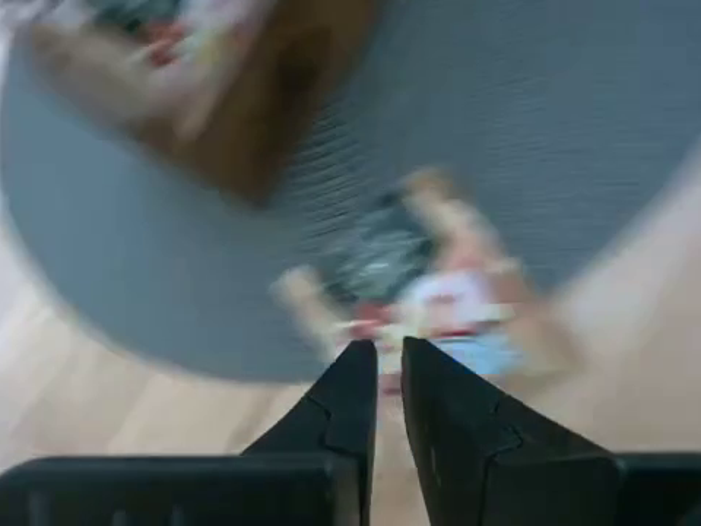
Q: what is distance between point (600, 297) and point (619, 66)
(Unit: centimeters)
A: 8cm
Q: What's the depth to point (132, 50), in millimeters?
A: 162mm
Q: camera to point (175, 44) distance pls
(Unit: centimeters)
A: 16cm
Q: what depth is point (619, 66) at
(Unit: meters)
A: 0.17m
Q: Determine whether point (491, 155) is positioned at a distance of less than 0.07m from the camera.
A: No
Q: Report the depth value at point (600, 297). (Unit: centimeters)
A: 15cm
